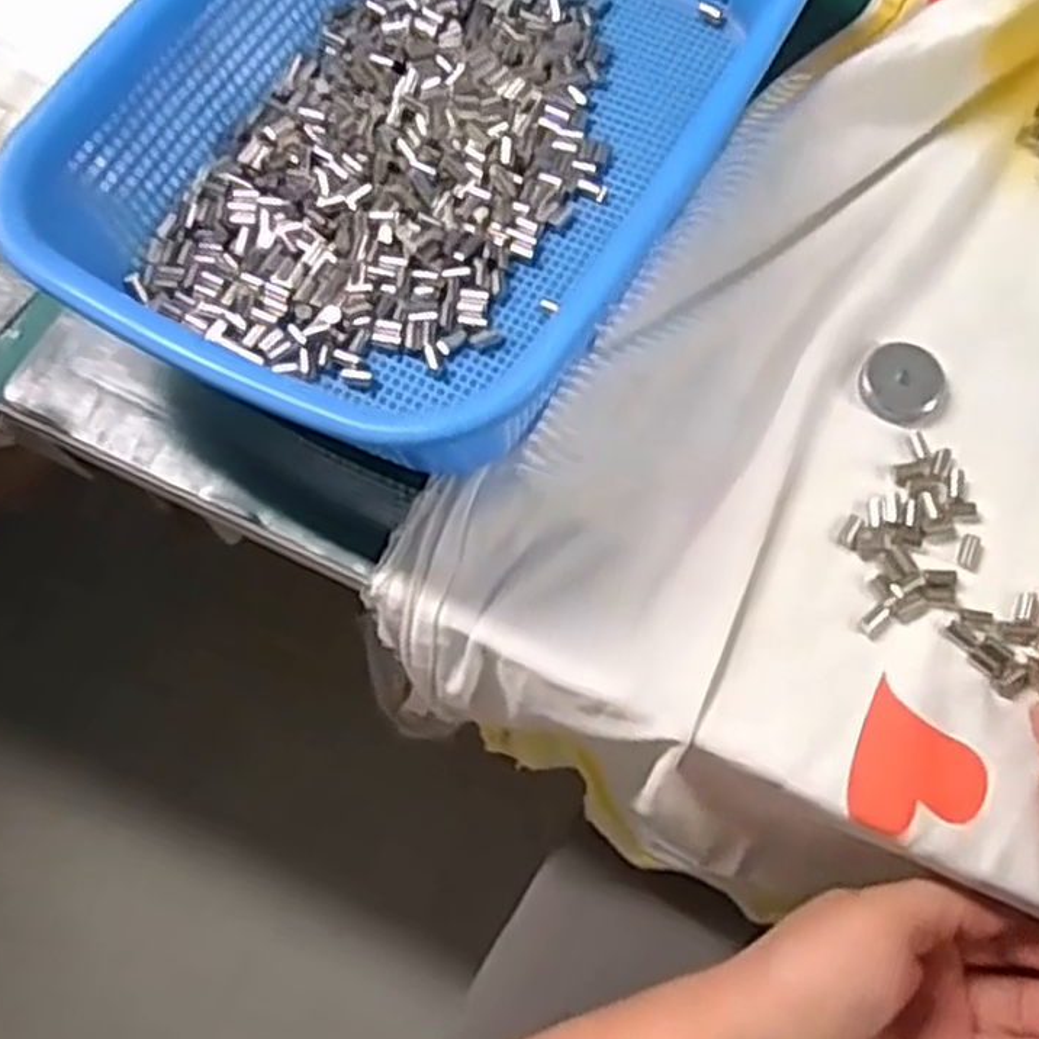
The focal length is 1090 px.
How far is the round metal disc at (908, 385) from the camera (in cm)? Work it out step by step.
Endpoints: (857, 387), (948, 387)
Actual size ≈ 3.3 cm
Apparent size = 948 − 857 = 91 px
Depth = focal length × actual size ÷ apparent size = 1090 × 3.3 ÷ 91 = 39.5 cm
